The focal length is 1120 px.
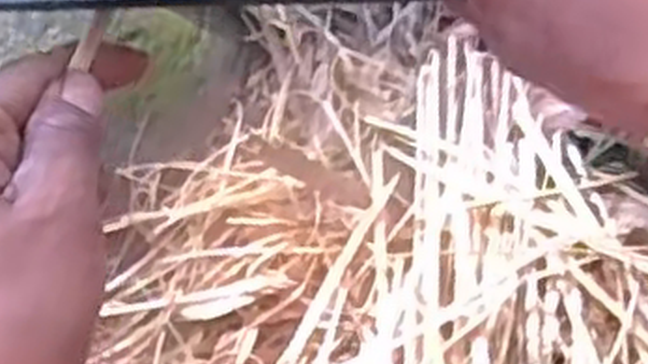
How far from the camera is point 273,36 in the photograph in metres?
0.937

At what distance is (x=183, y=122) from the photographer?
86.5 centimetres

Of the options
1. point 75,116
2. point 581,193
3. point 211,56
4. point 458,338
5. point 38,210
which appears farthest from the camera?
point 211,56

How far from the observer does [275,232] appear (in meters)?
0.825

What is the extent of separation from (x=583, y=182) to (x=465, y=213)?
3.80 inches

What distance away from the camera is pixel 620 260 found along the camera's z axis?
2.525ft

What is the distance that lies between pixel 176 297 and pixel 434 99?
0.254m

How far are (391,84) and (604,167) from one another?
0.185m

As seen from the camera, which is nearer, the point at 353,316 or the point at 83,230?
the point at 83,230

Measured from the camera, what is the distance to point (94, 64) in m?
0.343

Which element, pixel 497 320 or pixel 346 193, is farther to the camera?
pixel 346 193

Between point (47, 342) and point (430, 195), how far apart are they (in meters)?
0.578

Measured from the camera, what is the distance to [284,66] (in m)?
0.920

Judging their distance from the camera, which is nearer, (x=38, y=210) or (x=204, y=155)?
(x=38, y=210)

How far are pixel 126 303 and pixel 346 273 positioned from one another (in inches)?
6.45

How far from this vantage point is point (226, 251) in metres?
0.823

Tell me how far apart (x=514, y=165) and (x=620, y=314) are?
0.455 ft

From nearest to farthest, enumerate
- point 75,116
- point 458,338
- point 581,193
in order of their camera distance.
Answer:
point 75,116, point 458,338, point 581,193

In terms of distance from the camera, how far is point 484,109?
87.3 cm

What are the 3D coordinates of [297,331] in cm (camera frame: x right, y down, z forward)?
(-1.9, 10.6, 80.1)

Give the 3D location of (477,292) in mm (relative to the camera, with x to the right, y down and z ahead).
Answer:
(104, 75, 768)

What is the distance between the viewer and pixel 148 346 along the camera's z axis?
2.632 feet

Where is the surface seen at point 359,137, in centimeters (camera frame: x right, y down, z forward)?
(2.7, -3.4, 85.3)
